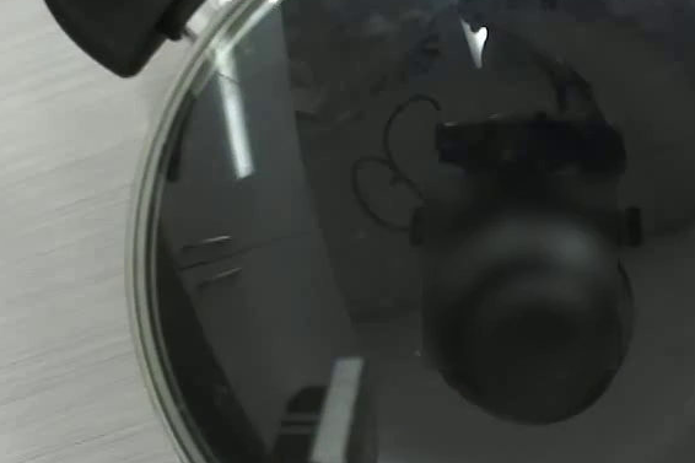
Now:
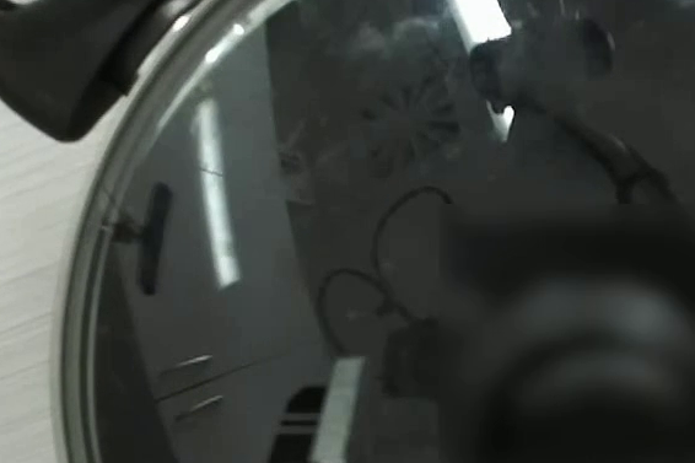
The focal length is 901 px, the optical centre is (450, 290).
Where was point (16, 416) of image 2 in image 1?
[62, 284]
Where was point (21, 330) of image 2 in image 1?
[64, 212]
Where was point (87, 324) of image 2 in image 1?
[151, 228]
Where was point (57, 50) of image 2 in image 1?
[123, 6]
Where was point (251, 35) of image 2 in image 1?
[284, 6]
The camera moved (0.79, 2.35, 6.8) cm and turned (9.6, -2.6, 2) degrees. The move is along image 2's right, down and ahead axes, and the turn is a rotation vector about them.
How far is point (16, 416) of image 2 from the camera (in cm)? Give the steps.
Same point in image 1: (62, 284)
Lens distortion: small
Without the rotation = (62, 284) rotated by (-9.6, 2.6, -2) degrees = (107, 448)
Parallax in x = 107 − 16 = 91 px
Pixels from centre = 107 − 450 = -343 px
Depth = (focal length × move right − pixels from centre × move ahead) ÷ parallax = (901 × 0.79 − (-343) × 6.8) ÷ 91 = (711.79 − (-2332.4)) ÷ 91 = 3044.19 ÷ 91 = 33.5 cm
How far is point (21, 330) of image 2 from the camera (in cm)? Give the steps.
Same point in image 1: (64, 212)
Lens distortion: small
Without the rotation = (64, 212) rotated by (-9.6, 2.6, -2) degrees = (111, 376)
Parallax in x = 111 − 21 = 90 px
Pixels from centre = 111 − 450 = -339 px
Depth = (focal length × move right − pixels from centre × move ahead) ÷ parallax = (901 × 0.79 − (-339) × 6.8) ÷ 90 = (711.79 − (-2305.2)) ÷ 90 = 3016.99 ÷ 90 = 33.5 cm
